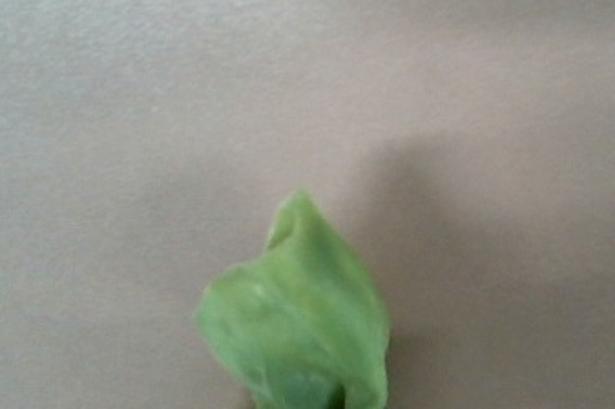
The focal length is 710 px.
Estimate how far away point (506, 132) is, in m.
0.16
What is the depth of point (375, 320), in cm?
13.9
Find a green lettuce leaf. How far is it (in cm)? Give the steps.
Position in the image: (302, 346)
Endpoints: (205, 340), (385, 360)
Apparent size = √((385 - 205)² + (360 - 340)²) = 181 px
Actual size ≈ 3.4 cm
Depth = focal length × actual size / apparent size = 710 × 3.4 / 181 = 13.3 cm
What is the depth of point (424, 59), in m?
0.15
